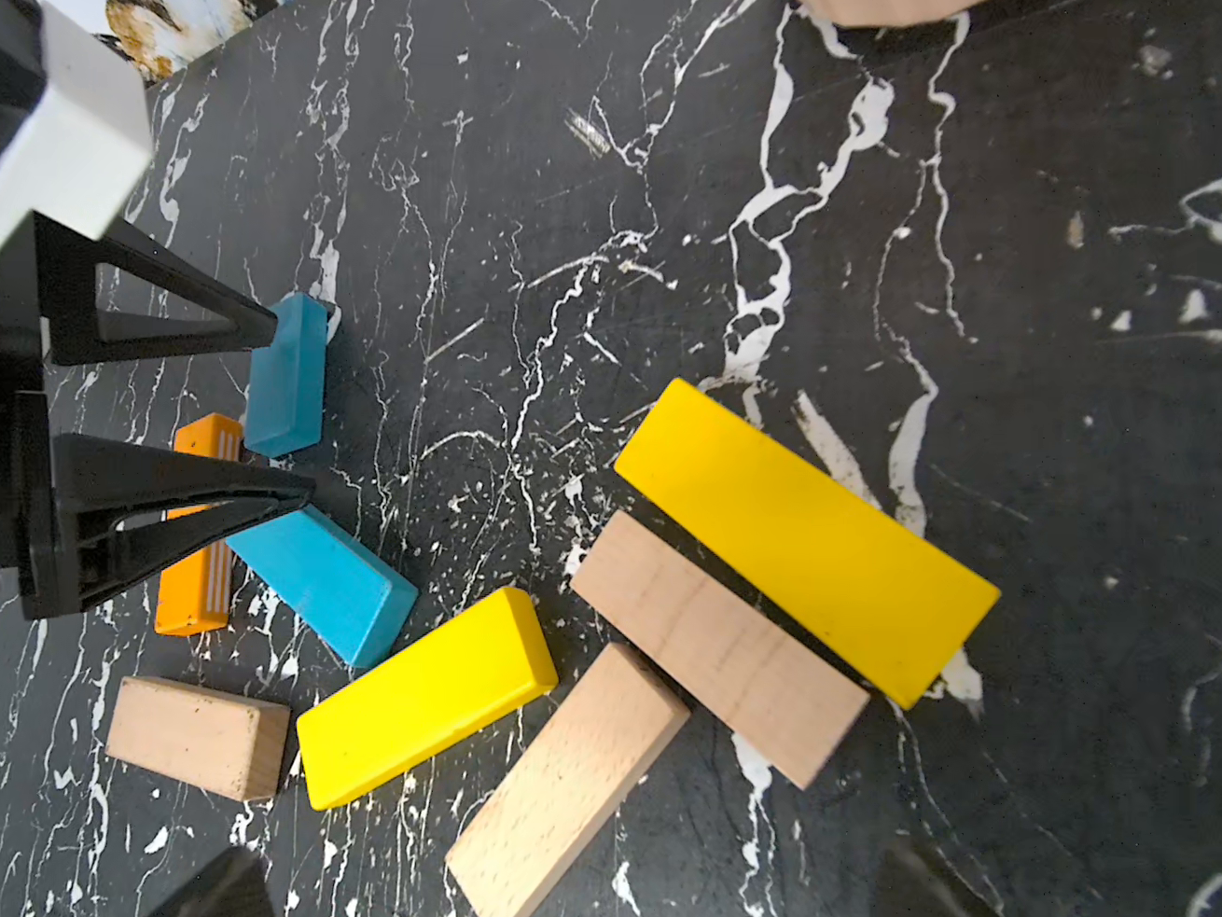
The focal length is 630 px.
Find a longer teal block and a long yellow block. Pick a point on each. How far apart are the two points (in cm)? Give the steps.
Longer teal block: at (323, 573), depth ≈ 22.3 cm
Long yellow block: at (845, 569), depth ≈ 14.3 cm
Difference across the image ≈ 15.1 cm
Depth difference = 22.3 - 14.3 = 8.0 cm
Distance = √(difference across the image² + depth difference²) = √(15.1² + 8.0²) = 17.1 cm
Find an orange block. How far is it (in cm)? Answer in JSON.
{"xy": [199, 581], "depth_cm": 25.5}
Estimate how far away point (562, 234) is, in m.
0.23
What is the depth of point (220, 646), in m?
0.26
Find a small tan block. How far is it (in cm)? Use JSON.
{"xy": [199, 736], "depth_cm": 23.5}
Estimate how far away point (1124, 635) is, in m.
0.13
